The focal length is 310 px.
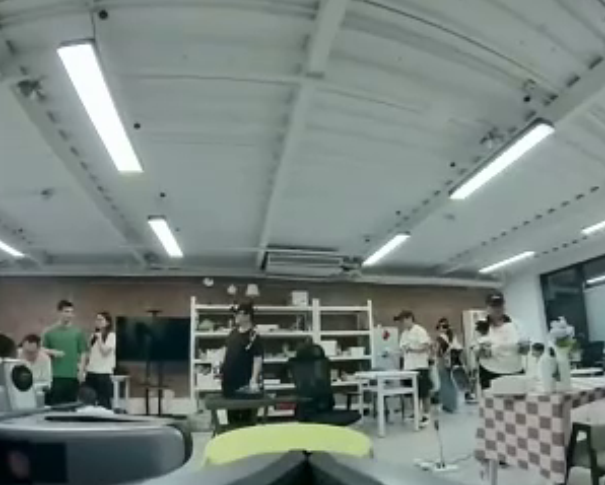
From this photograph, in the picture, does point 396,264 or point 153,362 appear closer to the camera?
point 153,362

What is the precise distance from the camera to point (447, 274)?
536.3cm

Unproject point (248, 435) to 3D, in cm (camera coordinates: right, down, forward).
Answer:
(-22.6, 77.0, 106.7)

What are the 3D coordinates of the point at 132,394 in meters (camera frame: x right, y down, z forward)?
(-2.869, 2.422, 4.299)

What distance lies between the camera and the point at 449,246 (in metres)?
5.171

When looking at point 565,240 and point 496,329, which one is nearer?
point 496,329

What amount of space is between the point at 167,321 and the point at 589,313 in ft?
23.239

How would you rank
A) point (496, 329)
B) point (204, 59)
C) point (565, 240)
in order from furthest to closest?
point (565, 240) → point (496, 329) → point (204, 59)

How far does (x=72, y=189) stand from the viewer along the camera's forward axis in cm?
312.6

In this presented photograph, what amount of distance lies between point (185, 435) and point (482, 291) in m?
6.625

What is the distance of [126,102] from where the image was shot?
87.27 inches

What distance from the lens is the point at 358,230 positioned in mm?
4673

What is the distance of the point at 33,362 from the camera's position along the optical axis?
2.460 metres

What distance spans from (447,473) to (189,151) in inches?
144.77

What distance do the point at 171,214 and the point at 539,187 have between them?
470.3 centimetres

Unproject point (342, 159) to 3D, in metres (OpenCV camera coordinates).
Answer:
(0.390, -0.839, 3.081)

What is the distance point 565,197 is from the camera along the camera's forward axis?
3.421 meters

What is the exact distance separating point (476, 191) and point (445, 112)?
1636 mm

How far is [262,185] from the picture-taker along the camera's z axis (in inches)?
137.44

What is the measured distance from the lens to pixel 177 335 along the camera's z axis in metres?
4.689

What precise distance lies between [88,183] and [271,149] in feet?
6.465

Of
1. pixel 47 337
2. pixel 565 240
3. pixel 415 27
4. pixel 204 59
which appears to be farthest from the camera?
pixel 565 240
